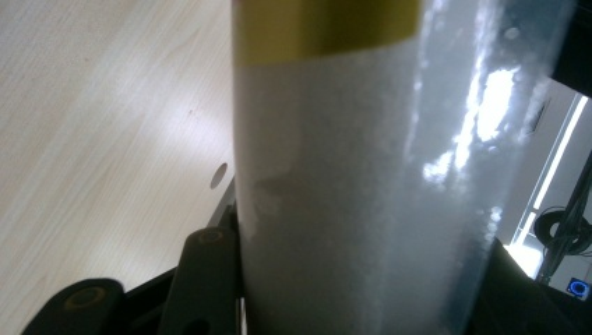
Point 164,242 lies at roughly 42.9 cm from the camera.
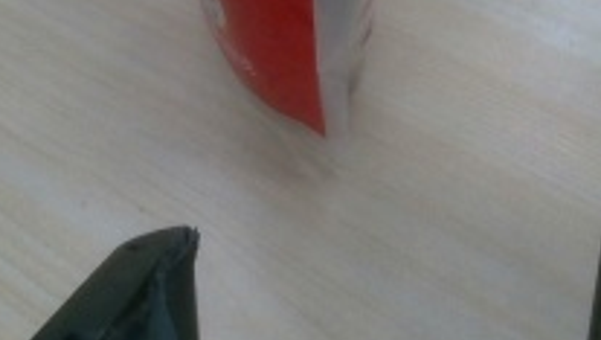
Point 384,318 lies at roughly 14.6 cm from the camera.
